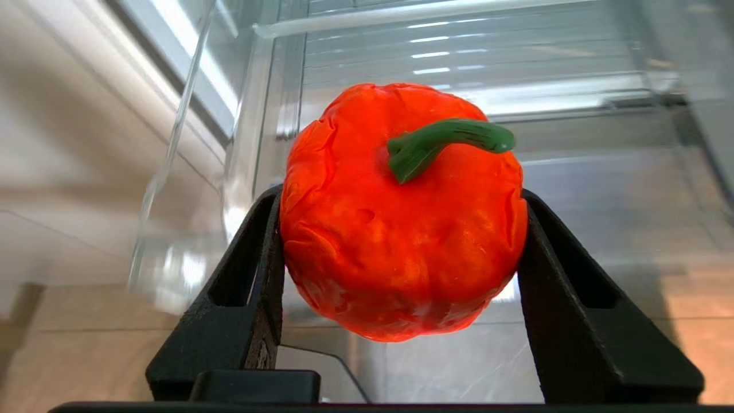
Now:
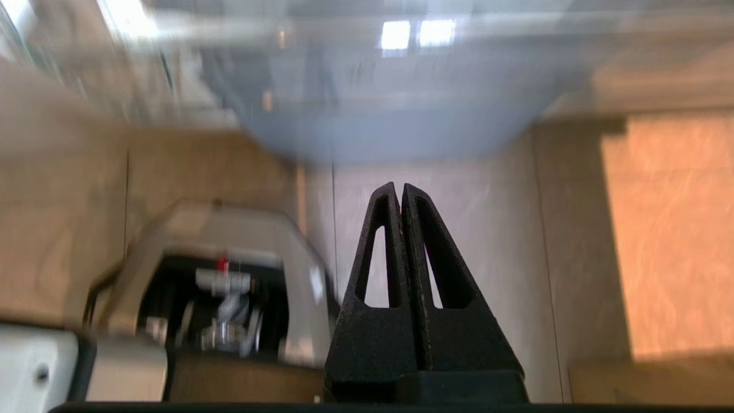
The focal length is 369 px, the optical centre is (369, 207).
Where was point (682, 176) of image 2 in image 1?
out of view
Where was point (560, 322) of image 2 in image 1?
out of view
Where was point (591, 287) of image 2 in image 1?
out of view
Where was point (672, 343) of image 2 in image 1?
out of view
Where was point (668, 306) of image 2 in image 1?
out of view
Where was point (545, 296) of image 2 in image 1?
out of view
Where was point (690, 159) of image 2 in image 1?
out of view
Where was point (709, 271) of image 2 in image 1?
out of view
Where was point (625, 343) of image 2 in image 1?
out of view
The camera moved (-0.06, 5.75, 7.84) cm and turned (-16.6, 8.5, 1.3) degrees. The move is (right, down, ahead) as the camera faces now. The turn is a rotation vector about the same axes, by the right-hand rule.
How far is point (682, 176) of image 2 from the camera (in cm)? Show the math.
In image 1: out of view, so can't triangulate
Depth by eye ≈ 106.3 cm
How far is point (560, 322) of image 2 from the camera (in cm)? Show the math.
In image 1: out of view, so can't triangulate
Depth by eye ≈ 104.7 cm
